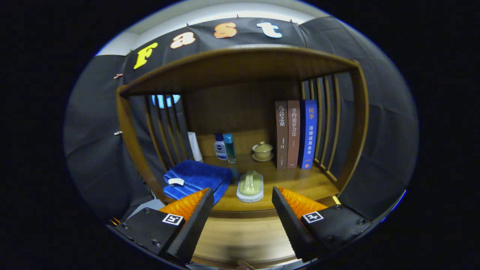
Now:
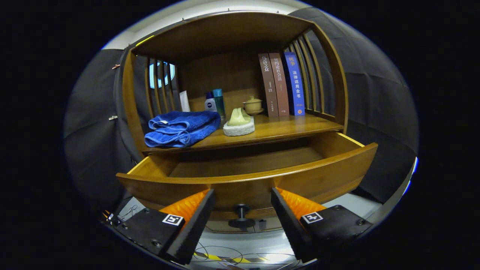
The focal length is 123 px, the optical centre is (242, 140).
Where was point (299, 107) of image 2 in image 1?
[307, 162]
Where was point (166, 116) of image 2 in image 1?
[179, 168]
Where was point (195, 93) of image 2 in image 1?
[203, 130]
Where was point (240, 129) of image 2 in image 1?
[252, 199]
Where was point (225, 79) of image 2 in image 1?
[235, 118]
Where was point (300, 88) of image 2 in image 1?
[313, 143]
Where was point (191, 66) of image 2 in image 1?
[197, 97]
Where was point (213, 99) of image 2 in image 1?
[223, 143]
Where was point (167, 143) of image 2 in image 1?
hidden
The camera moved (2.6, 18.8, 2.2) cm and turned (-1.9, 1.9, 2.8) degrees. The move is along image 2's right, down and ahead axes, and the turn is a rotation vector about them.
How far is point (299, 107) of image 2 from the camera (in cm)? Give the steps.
Same point in image 1: (307, 162)
Lens distortion: too large to triangulate
Depth ≈ 36.5 cm
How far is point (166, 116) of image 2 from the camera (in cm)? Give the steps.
Same point in image 1: (179, 168)
Lens distortion: too large to triangulate
Depth ≈ 31.9 cm
